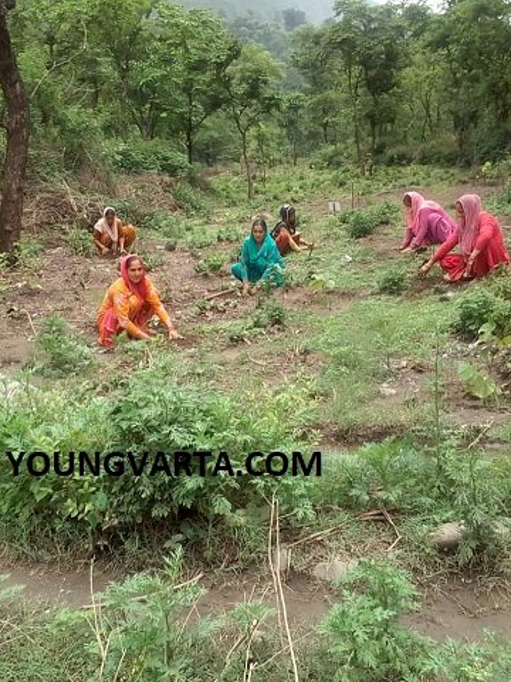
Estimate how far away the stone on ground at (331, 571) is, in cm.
268.9
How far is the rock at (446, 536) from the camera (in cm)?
271.3
